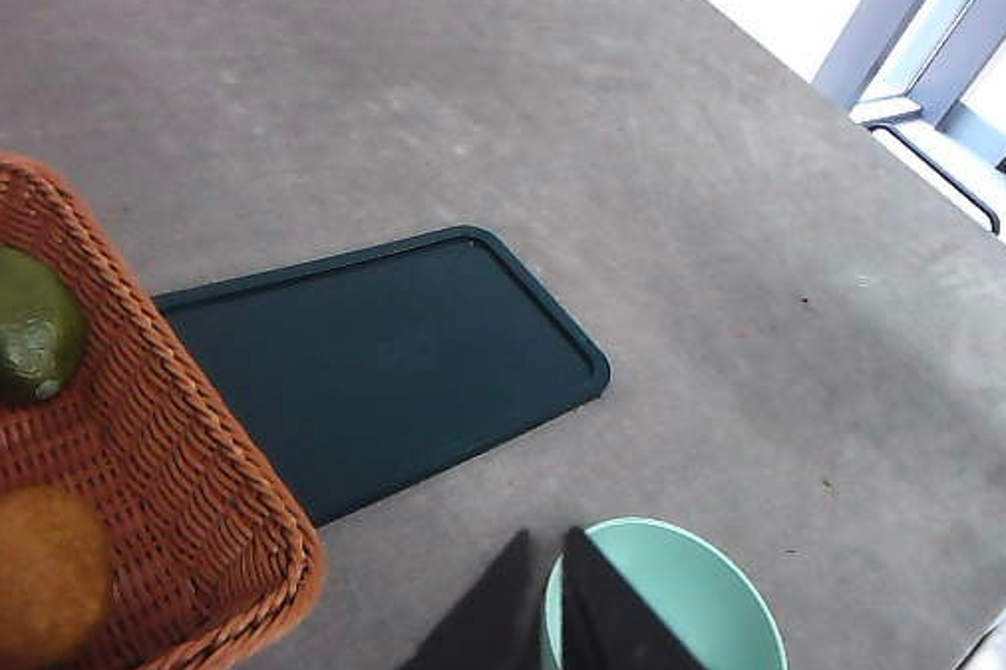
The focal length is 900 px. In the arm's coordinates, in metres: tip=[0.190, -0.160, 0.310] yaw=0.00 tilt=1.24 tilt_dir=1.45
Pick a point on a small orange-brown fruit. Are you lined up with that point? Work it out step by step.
Small orange-brown fruit: pixel (22, 573)
Spot straight below the gripper: below the image
Offset right in the image ≈ -0.126 m
Offset up in the image ≈ 0.118 m
Image right, in the arm's axes = (cos(yaw), sin(yaw)) = (cos(0.00), sin(0.00)) = (1.000, 0.000)
Image up, in the arm's axes = (-sin(yaw), cos(yaw)) = (0.000, 1.000)
Move = offset right * image right + offset up * image up = -0.126 * (1.000, 0.000) + 0.118 * (0.000, 1.000) = (-0.126, 0.118) m
Goal = tip + move = (0.190, -0.160) + (-0.126, 0.118) = (0.064, -0.042) m
Length of the move = sqrt((-0.126)^2 + 0.118^2) = 0.173 m
Lined up (within 0.02 m)? 0.173 >= 0.02, so no
